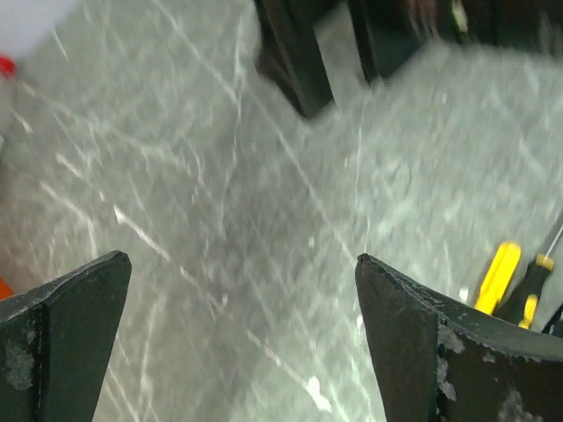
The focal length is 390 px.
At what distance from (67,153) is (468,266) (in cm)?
48.8

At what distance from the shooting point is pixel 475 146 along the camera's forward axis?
0.436 metres

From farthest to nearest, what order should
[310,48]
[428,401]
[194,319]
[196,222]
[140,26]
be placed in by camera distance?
[140,26], [196,222], [194,319], [310,48], [428,401]

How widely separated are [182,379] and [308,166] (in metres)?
0.268

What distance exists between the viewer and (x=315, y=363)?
1.292 feet

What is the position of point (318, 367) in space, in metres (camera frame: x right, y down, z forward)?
(0.037, 0.157, 0.392)

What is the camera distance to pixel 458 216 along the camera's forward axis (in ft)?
1.372

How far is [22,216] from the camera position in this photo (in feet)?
1.530

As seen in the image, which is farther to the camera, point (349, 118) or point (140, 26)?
point (140, 26)

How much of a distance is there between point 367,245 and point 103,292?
1.092 ft

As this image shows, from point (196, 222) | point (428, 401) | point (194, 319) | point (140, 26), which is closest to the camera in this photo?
point (428, 401)

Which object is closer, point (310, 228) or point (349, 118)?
point (310, 228)

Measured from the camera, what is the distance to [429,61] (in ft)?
1.531

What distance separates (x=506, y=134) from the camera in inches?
17.16

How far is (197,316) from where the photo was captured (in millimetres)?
416

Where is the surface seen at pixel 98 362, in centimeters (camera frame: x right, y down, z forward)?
(-5.7, 4.8, 11.8)

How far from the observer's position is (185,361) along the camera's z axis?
0.405 meters

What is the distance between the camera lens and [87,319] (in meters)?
0.109

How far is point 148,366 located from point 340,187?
285mm

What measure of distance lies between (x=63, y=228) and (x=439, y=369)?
47.9 centimetres

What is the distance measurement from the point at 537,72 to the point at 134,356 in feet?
1.786

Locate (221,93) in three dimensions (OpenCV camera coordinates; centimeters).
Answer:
(-7.5, -14.6, 48.3)

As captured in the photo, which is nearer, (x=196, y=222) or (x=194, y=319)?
(x=194, y=319)
